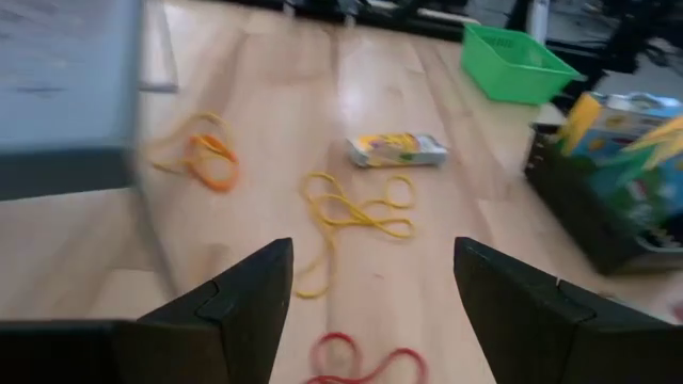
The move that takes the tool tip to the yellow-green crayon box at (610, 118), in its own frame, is 21.1 centimeters to the right, 1.8 centimeters up and 19.3 centimeters forward.
